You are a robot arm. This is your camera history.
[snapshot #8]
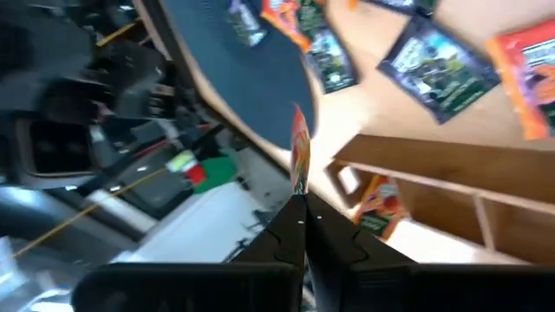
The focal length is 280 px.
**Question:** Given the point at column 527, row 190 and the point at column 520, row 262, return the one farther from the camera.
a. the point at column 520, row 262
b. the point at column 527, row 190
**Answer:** a

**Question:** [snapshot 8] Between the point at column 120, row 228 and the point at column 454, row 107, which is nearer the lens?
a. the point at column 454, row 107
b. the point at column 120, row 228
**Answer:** a

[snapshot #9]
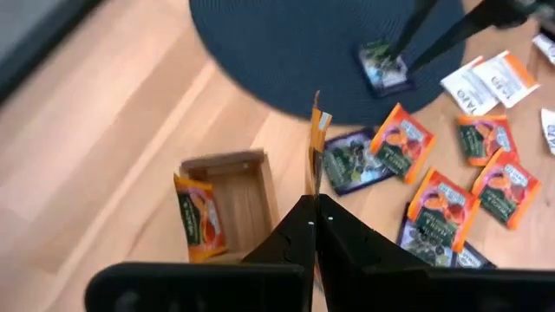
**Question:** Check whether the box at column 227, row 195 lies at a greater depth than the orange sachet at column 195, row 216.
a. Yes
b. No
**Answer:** a

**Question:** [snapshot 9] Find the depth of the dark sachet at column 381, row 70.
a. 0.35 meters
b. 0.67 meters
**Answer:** a

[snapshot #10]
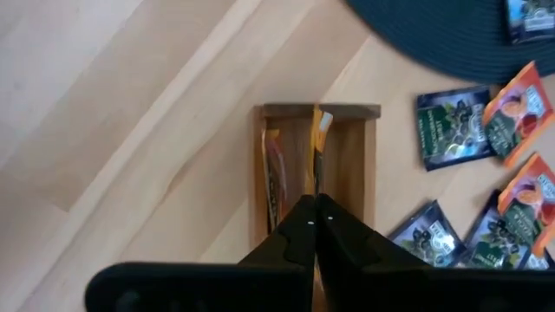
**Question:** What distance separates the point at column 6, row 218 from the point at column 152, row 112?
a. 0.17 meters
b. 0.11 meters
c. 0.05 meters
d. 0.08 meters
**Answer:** b

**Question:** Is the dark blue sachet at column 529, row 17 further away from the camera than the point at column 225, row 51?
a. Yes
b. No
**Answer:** a

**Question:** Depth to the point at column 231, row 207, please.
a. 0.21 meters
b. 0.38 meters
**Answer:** a

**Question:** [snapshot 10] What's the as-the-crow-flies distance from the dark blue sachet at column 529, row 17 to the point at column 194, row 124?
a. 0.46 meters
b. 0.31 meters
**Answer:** b

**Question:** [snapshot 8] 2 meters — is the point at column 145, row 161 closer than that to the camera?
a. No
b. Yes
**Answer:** a

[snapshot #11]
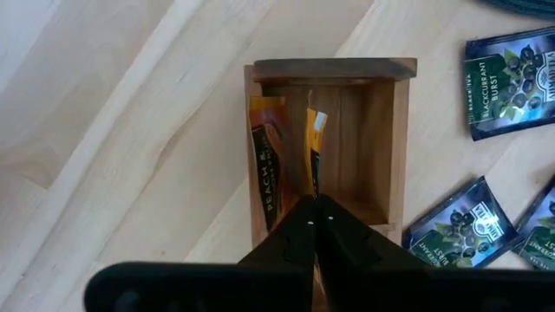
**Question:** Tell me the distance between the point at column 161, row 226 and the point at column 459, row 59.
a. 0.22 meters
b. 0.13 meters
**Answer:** a

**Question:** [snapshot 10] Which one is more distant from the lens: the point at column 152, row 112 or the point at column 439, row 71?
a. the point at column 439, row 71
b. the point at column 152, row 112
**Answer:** a

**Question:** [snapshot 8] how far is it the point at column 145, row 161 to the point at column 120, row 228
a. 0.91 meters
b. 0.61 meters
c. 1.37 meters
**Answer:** a

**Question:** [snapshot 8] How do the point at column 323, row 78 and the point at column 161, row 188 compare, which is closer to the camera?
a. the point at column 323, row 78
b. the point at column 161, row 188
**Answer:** a

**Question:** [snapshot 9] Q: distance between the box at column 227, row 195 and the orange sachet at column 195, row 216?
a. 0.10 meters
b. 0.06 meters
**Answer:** b

